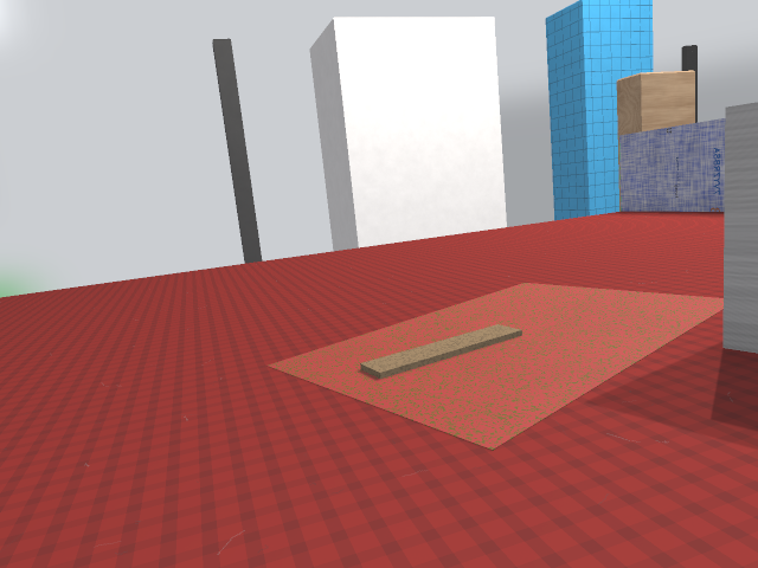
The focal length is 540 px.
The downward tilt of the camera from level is 10°.
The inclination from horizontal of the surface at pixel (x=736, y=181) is 90°.
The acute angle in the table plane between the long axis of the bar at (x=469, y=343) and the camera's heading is 60°.
